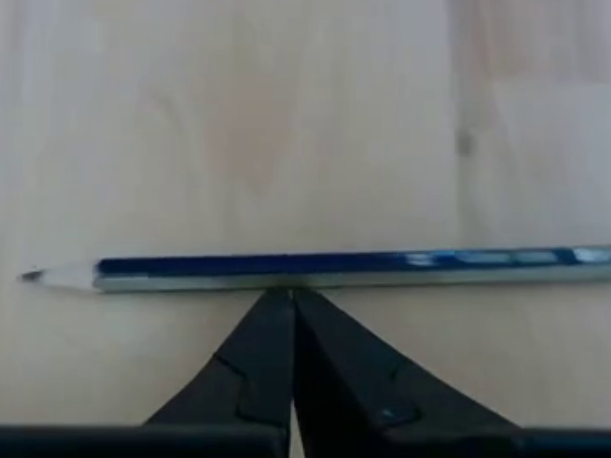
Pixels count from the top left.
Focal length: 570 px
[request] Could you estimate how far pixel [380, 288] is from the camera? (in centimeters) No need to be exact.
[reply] around 12 centimeters
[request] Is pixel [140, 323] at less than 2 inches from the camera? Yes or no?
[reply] no
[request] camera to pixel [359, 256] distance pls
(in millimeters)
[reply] around 115 millimeters
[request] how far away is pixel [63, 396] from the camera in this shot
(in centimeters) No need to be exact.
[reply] around 11 centimeters
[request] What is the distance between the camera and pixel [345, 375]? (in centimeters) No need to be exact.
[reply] around 7 centimeters
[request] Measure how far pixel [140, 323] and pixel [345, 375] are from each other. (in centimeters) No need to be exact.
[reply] around 5 centimeters
